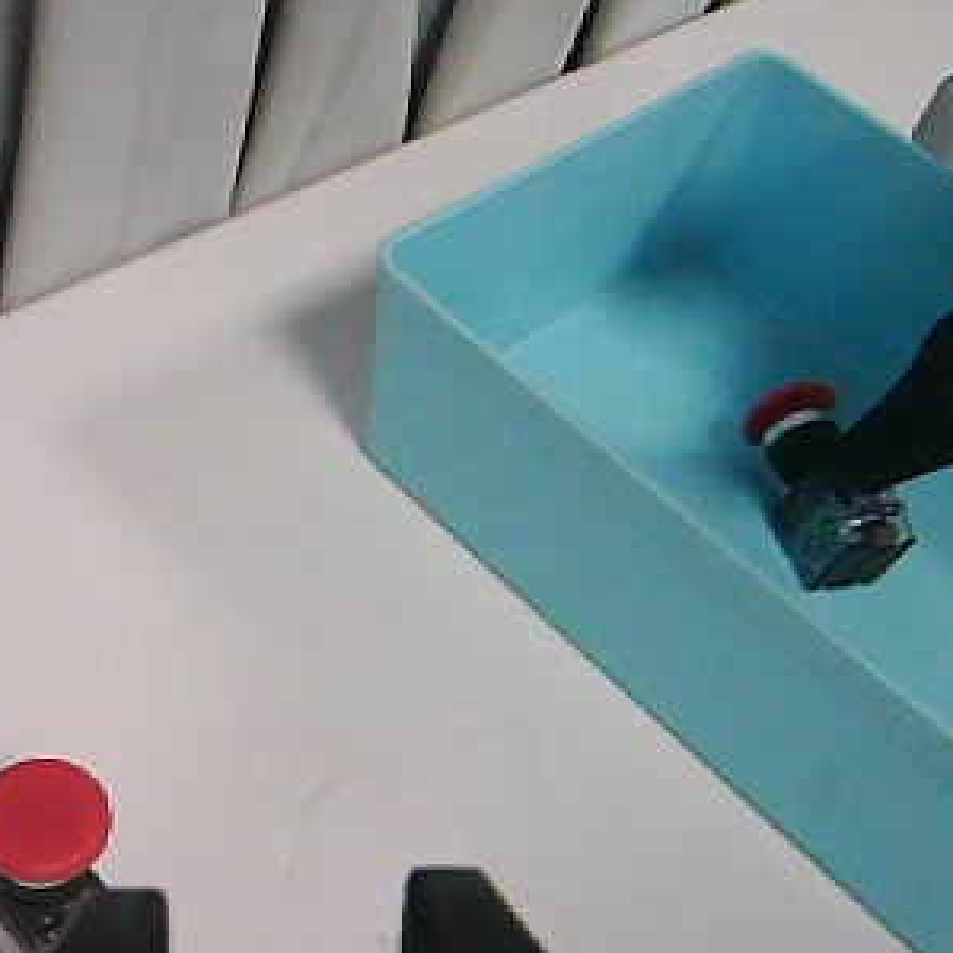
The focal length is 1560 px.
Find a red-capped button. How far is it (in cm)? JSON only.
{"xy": [46, 811], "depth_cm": 43.9}
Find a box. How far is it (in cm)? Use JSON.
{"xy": [932, 721], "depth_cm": 46.7}
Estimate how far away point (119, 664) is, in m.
0.563
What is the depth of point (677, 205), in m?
0.712
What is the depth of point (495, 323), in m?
0.659
